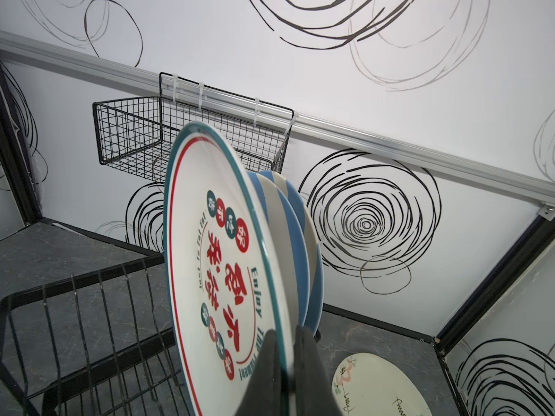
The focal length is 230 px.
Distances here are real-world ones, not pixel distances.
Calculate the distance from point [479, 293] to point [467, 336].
4.6 in

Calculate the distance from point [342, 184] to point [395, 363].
15.8 in

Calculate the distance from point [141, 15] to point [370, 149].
19.0 in

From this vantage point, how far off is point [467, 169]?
16.3 in

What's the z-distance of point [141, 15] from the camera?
17.3 in

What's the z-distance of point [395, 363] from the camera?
20.6 in

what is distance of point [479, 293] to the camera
20.7 in

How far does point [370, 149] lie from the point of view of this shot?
16.7 in

